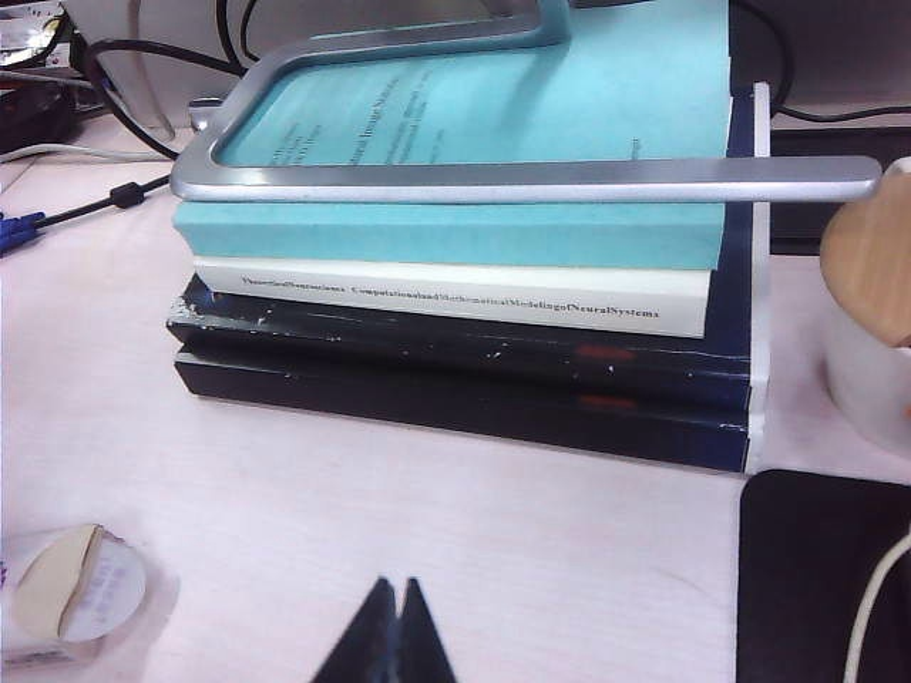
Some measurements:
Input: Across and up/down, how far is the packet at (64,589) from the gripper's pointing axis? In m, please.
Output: Move the gripper 0.162 meters left and 0.152 meters down.
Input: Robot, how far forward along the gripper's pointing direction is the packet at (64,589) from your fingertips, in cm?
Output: Roughly 11.3 centimeters ahead of the tips.
